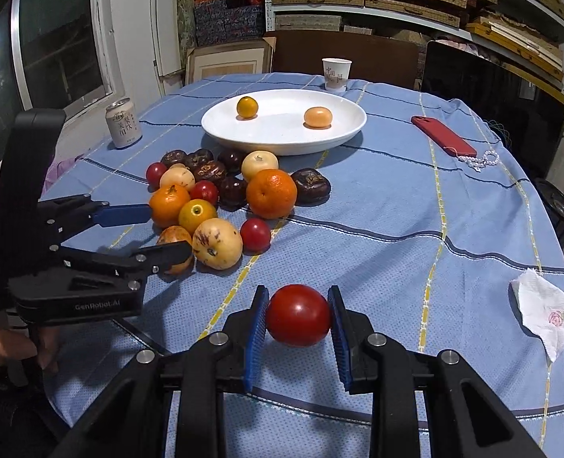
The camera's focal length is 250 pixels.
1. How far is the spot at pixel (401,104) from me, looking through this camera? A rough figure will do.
approximately 19 in
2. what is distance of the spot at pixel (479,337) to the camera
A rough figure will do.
approximately 5 in
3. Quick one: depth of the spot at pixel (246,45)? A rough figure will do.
approximately 47 in
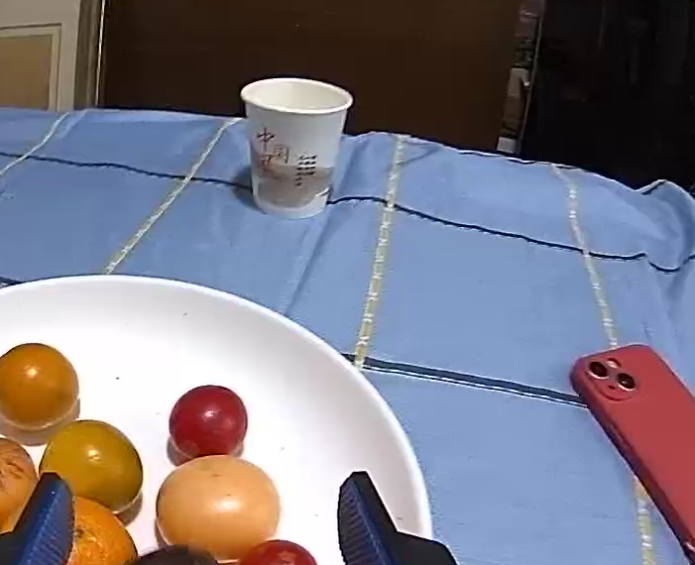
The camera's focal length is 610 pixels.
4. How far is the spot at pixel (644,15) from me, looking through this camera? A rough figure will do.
approximately 38 in
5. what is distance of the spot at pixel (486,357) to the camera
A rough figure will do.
approximately 13 in
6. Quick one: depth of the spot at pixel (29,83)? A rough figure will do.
approximately 45 in
